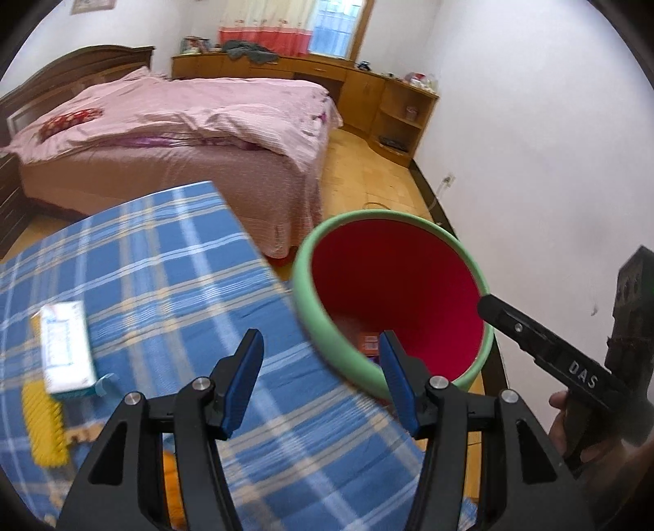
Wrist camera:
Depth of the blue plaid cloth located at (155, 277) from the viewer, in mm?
approx. 213 mm
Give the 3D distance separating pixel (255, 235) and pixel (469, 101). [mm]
approx. 1664 mm
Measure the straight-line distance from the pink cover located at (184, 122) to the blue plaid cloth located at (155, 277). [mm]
approx. 703 mm
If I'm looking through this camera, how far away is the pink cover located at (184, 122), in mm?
approx. 626 mm
